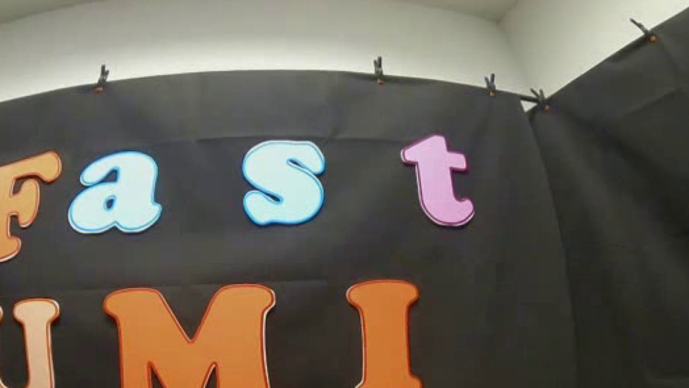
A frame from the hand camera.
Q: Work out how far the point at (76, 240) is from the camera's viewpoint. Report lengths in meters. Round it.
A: 0.97 m.
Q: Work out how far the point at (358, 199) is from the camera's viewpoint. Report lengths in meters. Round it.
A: 1.22 m.
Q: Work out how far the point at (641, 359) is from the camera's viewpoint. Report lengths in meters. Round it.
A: 0.88 m.
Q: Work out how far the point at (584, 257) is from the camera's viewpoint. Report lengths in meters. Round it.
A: 1.20 m.
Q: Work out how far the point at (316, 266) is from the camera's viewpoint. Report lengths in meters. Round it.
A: 1.06 m.
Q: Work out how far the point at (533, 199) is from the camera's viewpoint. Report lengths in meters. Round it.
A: 1.39 m.
